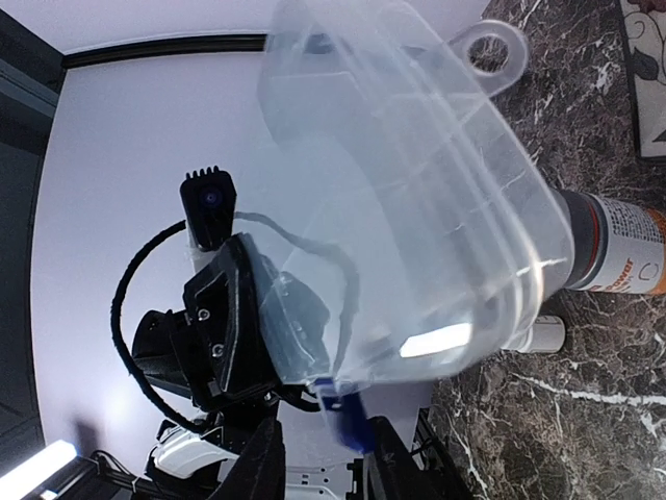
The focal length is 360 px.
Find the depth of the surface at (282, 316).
11.2 centimeters
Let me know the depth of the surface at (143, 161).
67.2 centimeters
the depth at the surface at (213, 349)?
16.5 centimeters
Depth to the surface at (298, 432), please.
65.4 centimeters
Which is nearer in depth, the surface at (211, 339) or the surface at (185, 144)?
the surface at (211, 339)
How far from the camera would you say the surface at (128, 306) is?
66.6 centimeters
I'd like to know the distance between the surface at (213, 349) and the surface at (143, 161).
64.8 centimeters
